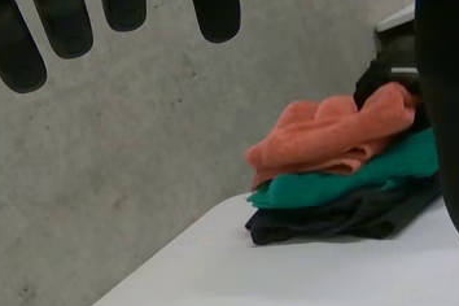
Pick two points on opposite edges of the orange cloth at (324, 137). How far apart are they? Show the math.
Real span ≈ 20.7 cm
Endpoints: (247, 153), (412, 120)
Apparent span = √((412 - 247)² + (153 - 120)²) = 168 px
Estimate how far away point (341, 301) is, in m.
0.480
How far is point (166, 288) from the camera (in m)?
0.697
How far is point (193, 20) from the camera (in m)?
1.026
